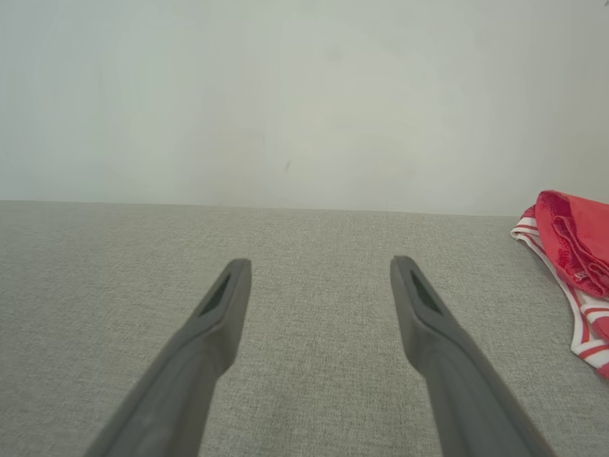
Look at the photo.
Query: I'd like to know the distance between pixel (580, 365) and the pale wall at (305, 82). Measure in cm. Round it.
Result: 43 cm.
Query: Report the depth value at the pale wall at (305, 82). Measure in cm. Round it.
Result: 47 cm.
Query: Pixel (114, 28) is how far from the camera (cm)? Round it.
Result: 50 cm.
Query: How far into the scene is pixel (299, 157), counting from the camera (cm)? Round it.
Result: 52 cm.
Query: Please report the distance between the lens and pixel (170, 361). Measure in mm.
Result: 73 mm.
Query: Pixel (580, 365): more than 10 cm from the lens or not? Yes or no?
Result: Yes.
